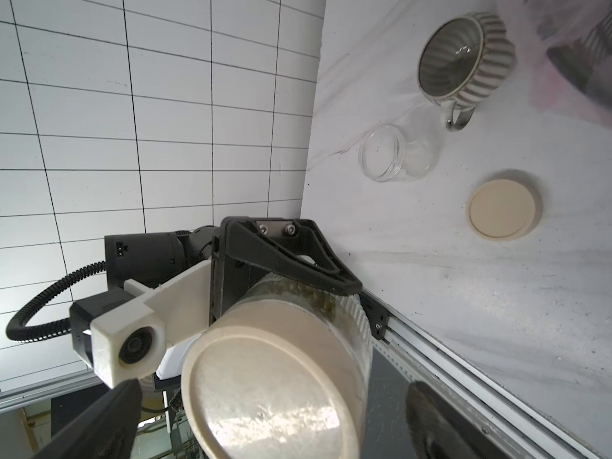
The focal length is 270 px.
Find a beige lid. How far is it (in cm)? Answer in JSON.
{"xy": [505, 203], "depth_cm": 36.0}
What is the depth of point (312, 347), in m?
0.101
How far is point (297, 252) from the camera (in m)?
0.198
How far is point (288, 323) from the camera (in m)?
0.108
